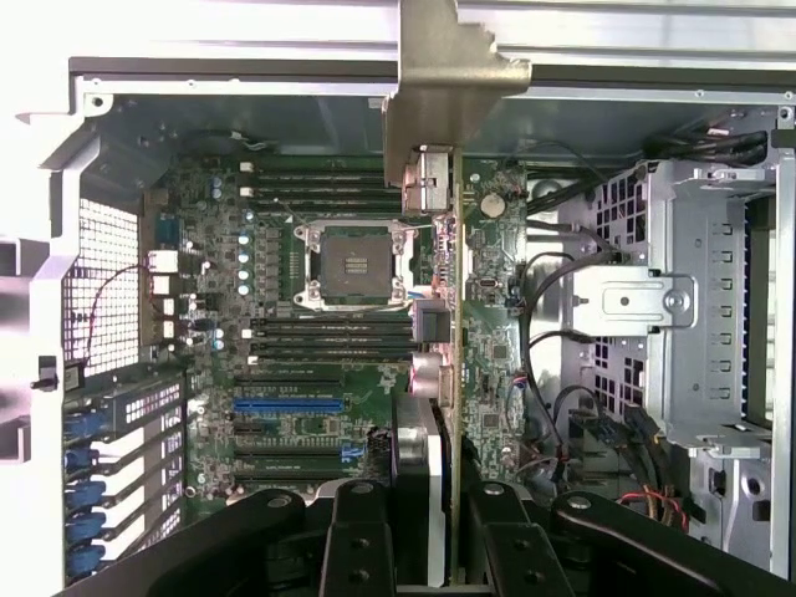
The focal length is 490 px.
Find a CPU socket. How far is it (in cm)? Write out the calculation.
Position in the image: (357, 260)
Edges: (305, 265), (409, 265)
Size in pixels = 409 - 305 = 104 px
Real size ≈ 8.6 cm
Depth = focal length * real size / size in pixels = 490 * 8.6 / 104 = 40.5 cm
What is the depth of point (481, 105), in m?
0.102
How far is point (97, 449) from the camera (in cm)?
30.2
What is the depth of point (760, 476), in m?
0.293
